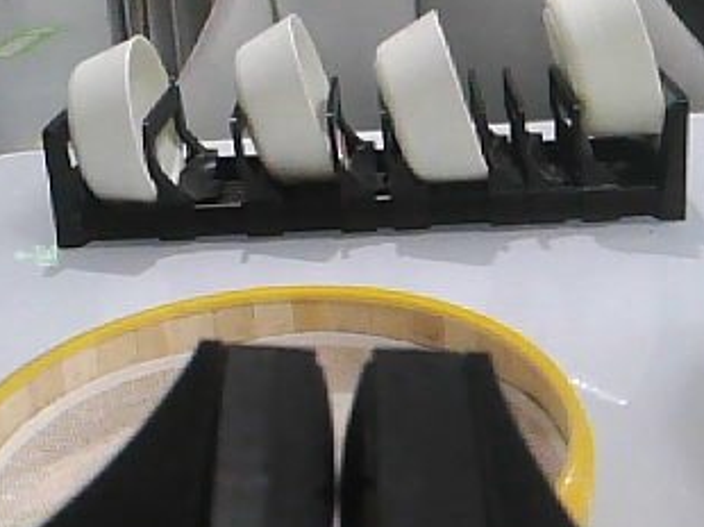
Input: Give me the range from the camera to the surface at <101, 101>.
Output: 27.5 inches.
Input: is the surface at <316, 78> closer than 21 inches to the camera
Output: No.
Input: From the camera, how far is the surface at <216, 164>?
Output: 31.3 inches.
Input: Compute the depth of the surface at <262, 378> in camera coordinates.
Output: 4.3 inches.
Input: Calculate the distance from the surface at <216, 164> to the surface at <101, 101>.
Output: 4.7 inches.
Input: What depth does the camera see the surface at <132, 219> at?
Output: 28.4 inches.
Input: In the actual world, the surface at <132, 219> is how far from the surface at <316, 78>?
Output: 6.2 inches.
